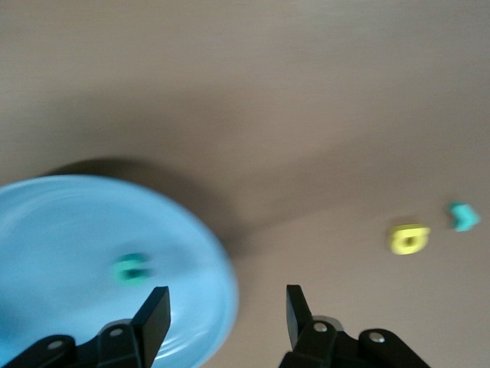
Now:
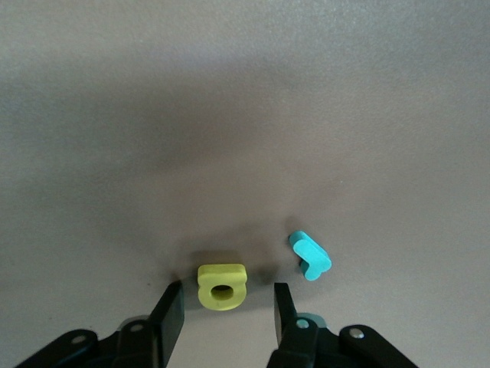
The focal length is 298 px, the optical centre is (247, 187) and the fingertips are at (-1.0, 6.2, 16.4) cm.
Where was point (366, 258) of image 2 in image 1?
out of view
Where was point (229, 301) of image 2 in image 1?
[411, 248]
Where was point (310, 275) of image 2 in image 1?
[460, 228]
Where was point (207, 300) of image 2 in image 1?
[396, 248]
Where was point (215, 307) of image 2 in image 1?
[401, 252]
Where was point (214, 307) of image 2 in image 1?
[400, 252]
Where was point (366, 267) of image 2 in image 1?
out of view
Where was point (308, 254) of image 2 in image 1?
[461, 214]
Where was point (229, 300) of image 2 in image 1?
[411, 247]
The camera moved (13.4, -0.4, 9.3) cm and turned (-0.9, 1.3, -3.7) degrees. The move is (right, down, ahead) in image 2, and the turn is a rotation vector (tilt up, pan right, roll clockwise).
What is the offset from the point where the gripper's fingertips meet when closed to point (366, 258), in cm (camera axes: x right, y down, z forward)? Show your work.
Same point in image 1: out of view, so can't triangulate
Estimated depth ≈ 15.8 cm
Right of the camera = (x - centre x) · depth / focal length = (366 - 247) · 15.8 / 298 = 6.3 cm
Down from the camera = (y - centre y) · depth / focal length = (258 - 187) · 15.8 / 298 = 3.8 cm
From the fingertips = (right, down, depth) - fingertips = (6.3, 3.8, 15.8) - (-1.0, 6.2, 16.4) = (7.3, -2.4, -0.6) cm
Between the fingers? no
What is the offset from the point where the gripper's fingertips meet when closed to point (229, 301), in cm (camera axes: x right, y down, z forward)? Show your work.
Same point in image 1: (411, 248)
Lens distortion: small
With the camera's turn undone = (411, 248) rotated by (0.9, -1.3, 3.7) degrees = (398, 253)
Parallax in x = 398 - 229 = 169 px
Pixels from centre = 398 - 247 = 151 px
Depth = (focal length · move right - pixels from centre · move ahead) / parallax = (298 · 13.4 - 151 · 9.3) / 169 = (3993.2 - 1404.3) / 169 = 2588.9 / 169 = 15.3 cm
Right of the camera = (x - centre x) · depth / focal length = (229 - 247) · 15.3 / 298 = -0.9 cm
Down from the camera = (y - centre y) · depth / focal length = (301 - 187) · 15.3 / 298 = 5.9 cm
From the fingertips = (right, down, depth) - fingertips = (-0.9, 5.9, 15.3) - (-1.0, 6.2, 16.4) = (0.1, -0.3, -1.1) cm
Between the fingers? yes
